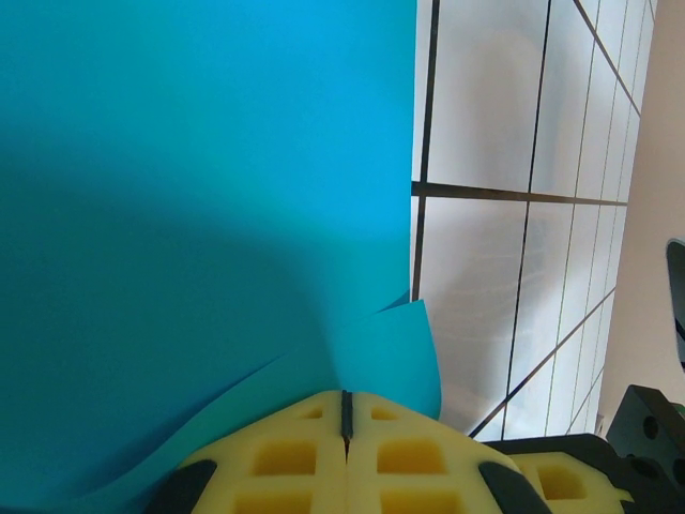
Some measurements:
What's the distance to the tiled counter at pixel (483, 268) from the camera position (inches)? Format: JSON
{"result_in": 6}
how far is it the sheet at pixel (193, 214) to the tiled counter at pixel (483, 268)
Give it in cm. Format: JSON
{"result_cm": 13}
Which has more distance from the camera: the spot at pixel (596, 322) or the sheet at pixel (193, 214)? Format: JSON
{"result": "spot at pixel (596, 322)"}
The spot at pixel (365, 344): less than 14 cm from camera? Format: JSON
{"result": true}
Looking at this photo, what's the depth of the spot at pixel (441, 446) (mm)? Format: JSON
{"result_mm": 69}
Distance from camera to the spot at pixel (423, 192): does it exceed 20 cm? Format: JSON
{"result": false}
